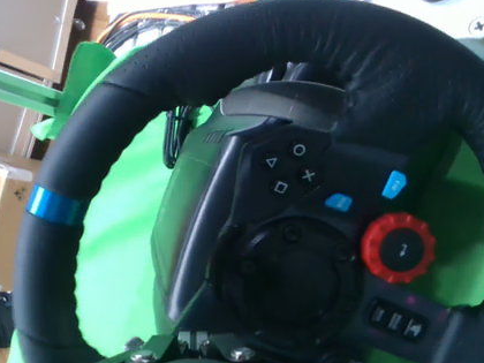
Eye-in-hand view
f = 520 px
Q: Tell me if the red dial would slide into a 0.019m opening without touching the sides. Reply YES or NO.
A: NO.
